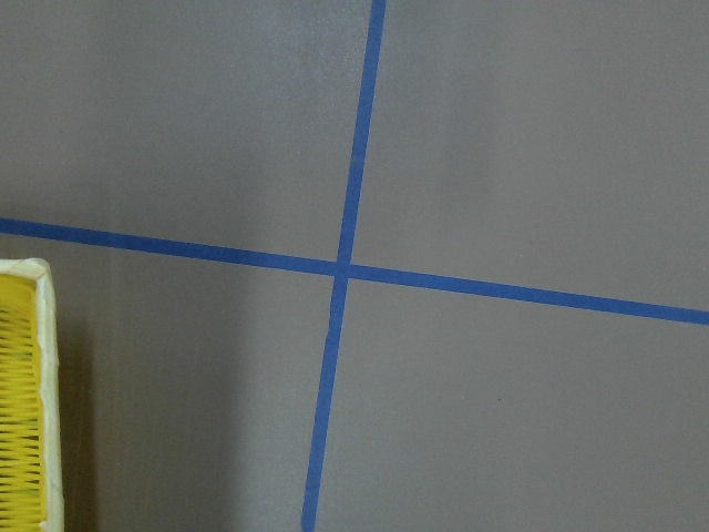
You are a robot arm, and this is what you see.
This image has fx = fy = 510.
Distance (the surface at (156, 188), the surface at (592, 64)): 33 cm.
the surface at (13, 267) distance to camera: 27 cm.
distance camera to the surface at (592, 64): 38 cm.
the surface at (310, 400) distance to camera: 36 cm.
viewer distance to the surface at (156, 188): 35 cm.
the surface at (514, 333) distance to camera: 38 cm.
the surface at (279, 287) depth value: 36 cm.
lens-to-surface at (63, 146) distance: 34 cm.
